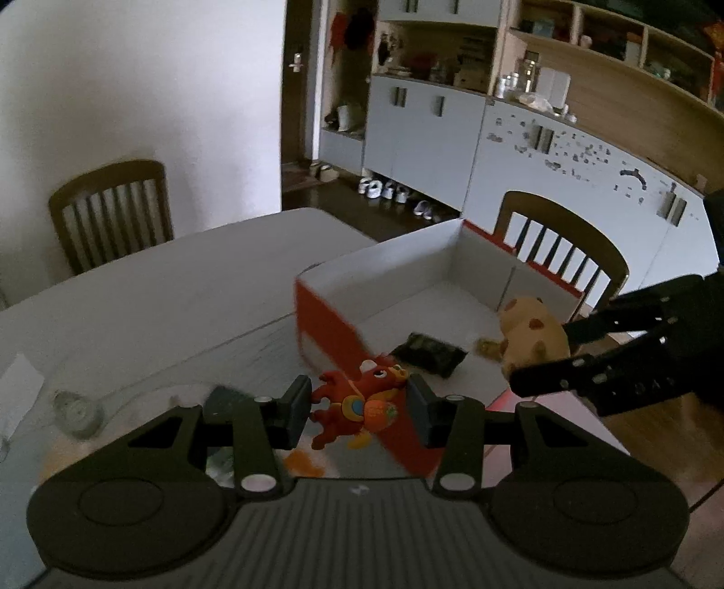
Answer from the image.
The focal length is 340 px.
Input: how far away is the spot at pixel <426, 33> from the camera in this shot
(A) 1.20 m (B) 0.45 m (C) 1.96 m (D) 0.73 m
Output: C
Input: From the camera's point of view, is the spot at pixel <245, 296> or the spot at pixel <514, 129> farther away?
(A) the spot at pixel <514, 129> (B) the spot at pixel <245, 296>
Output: A
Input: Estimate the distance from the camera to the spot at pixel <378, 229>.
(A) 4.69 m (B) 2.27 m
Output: B
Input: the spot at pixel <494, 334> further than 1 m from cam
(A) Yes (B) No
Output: B
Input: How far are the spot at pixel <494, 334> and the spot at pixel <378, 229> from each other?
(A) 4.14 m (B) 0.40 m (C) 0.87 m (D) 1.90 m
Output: D
